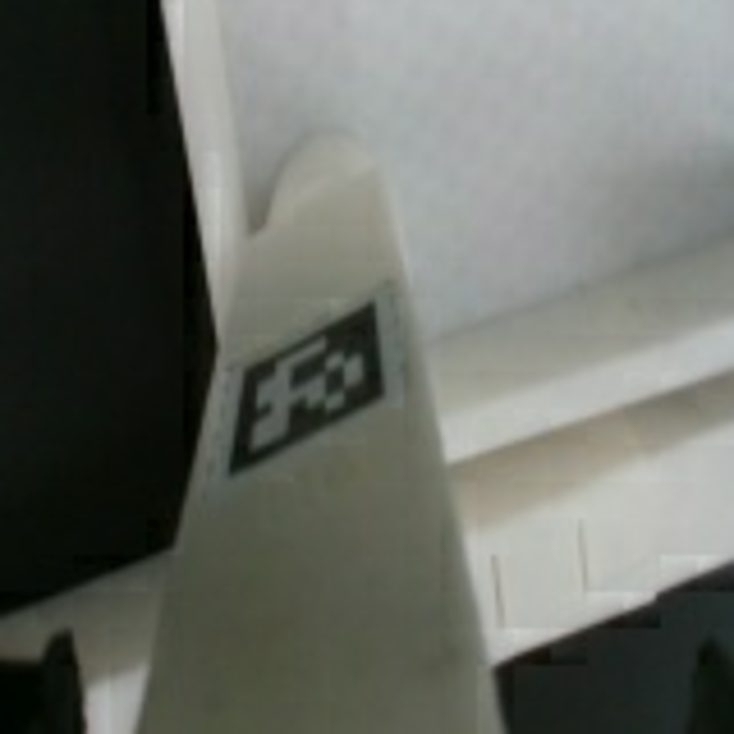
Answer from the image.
**Question:** depth from camera for the spot at (456, 451)
**Answer:** 16.5 centimetres.

**Question:** How far is the spot at (543, 649) from me, looking through this camera?
**Answer:** 21.1 centimetres.

**Question:** Please report the distance between the lens and the spot at (350, 107).
**Answer:** 17.4 centimetres.

**Question:** I need to know: is the spot at (405, 552) over 15 centimetres from the camera? Answer yes or no.
**Answer:** No.

